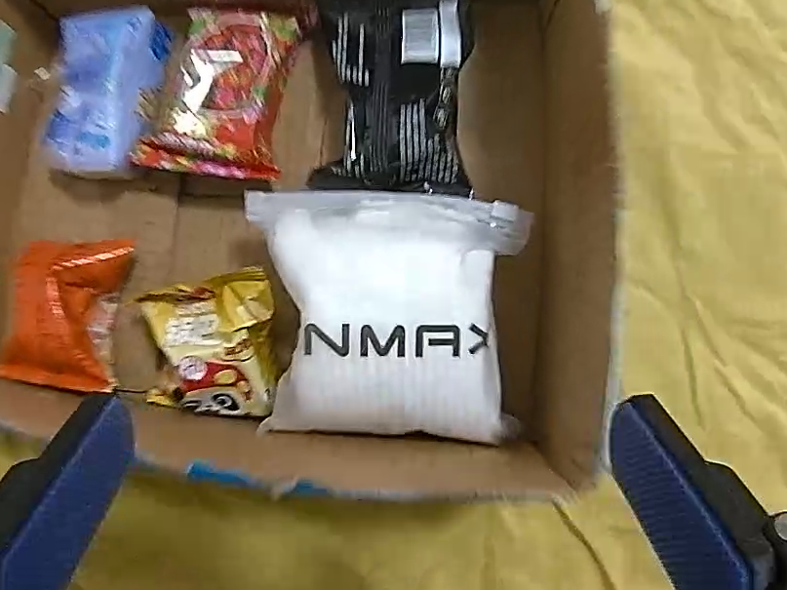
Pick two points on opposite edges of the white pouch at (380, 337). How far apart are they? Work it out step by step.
Actual span ≈ 10.0 cm
Endpoints: (375, 434), (390, 192)
Apparent span = √((390 − 375)² + (434 − 192)²) = 242 px
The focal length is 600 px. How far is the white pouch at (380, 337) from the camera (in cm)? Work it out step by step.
Distance = focal length × actual span ÷ apparent span = 600 × 10.0 ÷ 242 = 24.8 cm
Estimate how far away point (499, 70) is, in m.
0.302
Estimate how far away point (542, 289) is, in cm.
27.6
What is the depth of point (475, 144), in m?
0.296
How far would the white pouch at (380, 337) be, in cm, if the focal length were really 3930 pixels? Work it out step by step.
Distance = focal length × actual span ÷ apparent span = 3930 × 10.0 ÷ 242 = 162.4 cm
